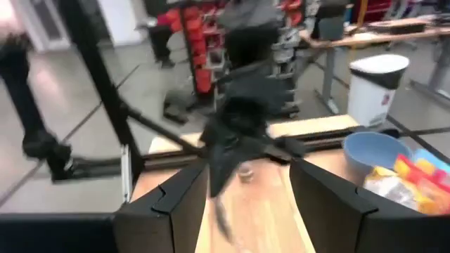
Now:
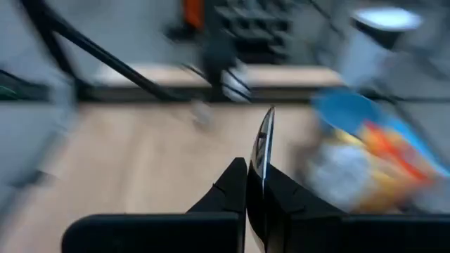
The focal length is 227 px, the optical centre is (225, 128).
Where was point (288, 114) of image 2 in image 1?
[319, 158]
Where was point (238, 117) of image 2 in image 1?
[275, 167]
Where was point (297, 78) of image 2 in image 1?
[319, 127]
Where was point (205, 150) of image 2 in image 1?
[255, 199]
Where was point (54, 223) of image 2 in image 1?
out of view
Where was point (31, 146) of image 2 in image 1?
hidden
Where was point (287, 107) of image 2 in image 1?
[317, 153]
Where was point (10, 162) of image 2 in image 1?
hidden
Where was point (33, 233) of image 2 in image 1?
out of view
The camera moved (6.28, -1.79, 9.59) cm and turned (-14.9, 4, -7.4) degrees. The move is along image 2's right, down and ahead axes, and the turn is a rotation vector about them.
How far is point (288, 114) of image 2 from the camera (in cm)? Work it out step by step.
In image 1: (319, 158)
Lens distortion: small
With the camera's turn undone = (319, 158) rotated by (14.9, -4, 7.4) degrees = (300, 109)
Disparity in x = 300 − 288 = 12 px
Pixels from centre = 300 − 225 = 75 px
Depth = (focal length × move right − pixels from centre × move ahead) ÷ disparity = (227 × 6.28 − 75 × 9.59) ÷ 12 = (1425.56 − 719.25) ÷ 12 = 706.31 ÷ 12 = 58.9 cm
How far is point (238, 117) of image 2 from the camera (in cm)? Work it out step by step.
In image 1: (275, 167)
Lens distortion: small
With the camera's turn undone = (275, 167) rotated by (14.9, -4, 7.4) degrees = (257, 113)
Disparity in x = 257 − 238 = 19 px
Pixels from centre = 257 − 225 = 32 px
Depth = (focal length × move right − pixels from centre × move ahead) ÷ disparity = (227 × 6.28 − 32 × 9.59) ÷ 19 = (1425.56 − 306.88) ÷ 19 = 1118.68 ÷ 19 = 58.9 cm
